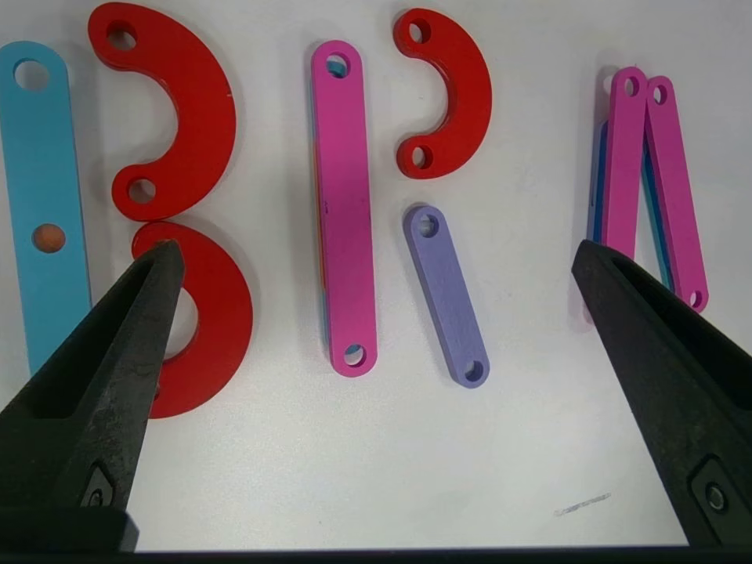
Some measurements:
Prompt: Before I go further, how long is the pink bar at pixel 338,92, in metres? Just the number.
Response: 0.132

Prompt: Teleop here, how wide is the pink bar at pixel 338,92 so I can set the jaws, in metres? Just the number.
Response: 0.021

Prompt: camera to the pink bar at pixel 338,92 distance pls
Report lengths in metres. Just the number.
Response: 0.194

